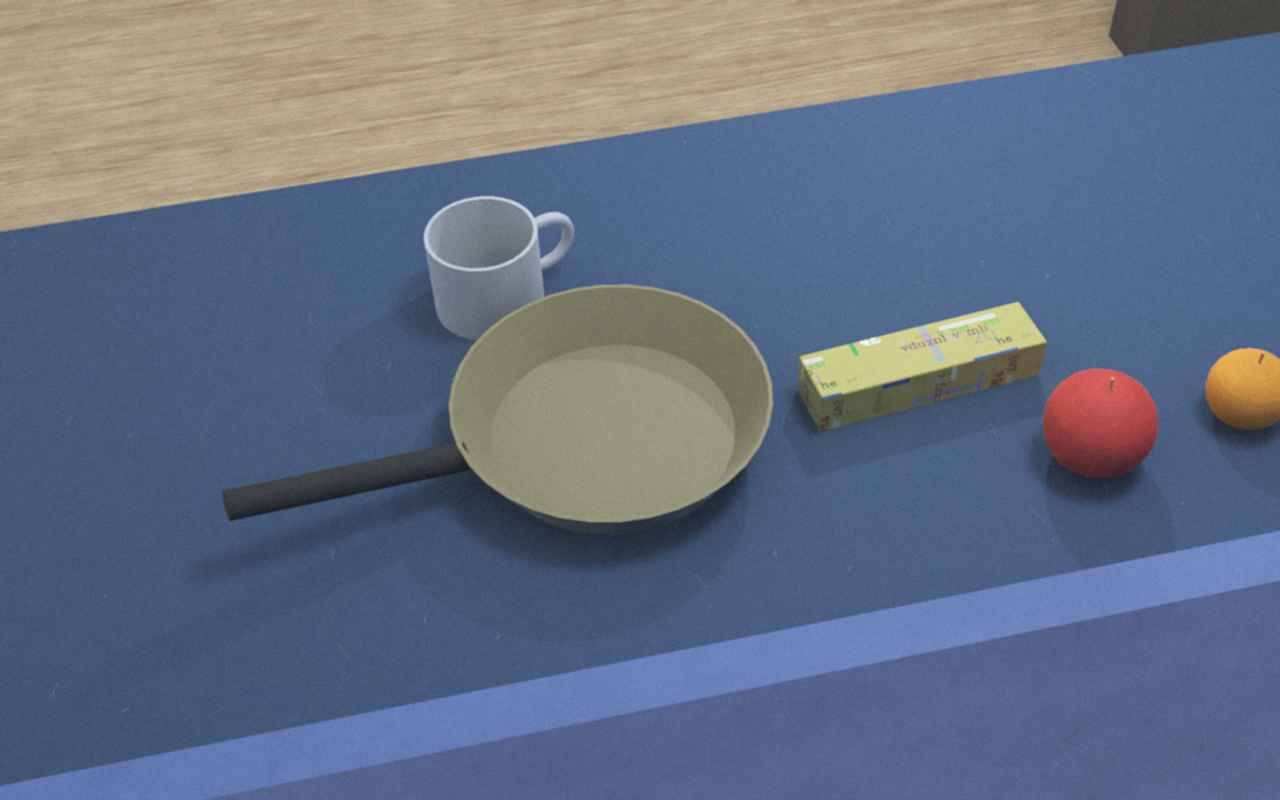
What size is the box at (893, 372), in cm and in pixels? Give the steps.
Actual size ≈ 19.2 cm
Endpoints: (801, 396), (1042, 336)
Size in the image = sqrt((1042 - 801)^2 + (396 - 336)^2) = 248 px
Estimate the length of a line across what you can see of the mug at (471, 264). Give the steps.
Actual size ≈ 9.9 cm
Endpoints: (426, 252), (542, 283)
Size in the image = sqrt((542 - 426)^2 + (283 - 252)^2) = 120 px
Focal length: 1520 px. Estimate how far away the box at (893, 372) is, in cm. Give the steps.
Distance from the camera = focal length * actual size / size in the image = 1520 * 19.2 / 248 = 117.7 cm
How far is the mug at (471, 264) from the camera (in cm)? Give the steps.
Distance from the camera = focal length * actual size / size in the image = 1520 * 9.9 / 120 = 125.4 cm
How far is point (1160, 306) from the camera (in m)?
1.238
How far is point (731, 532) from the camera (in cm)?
109.3
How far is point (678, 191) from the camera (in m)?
1.355
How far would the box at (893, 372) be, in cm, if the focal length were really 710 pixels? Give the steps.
Distance from the camera = focal length * actual size / size in the image = 710 * 19.2 / 248 = 55.0 cm
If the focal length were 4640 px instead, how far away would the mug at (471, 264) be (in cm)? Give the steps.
Distance from the camera = focal length * actual size / size in the image = 4640 * 9.9 / 120 = 382.8 cm
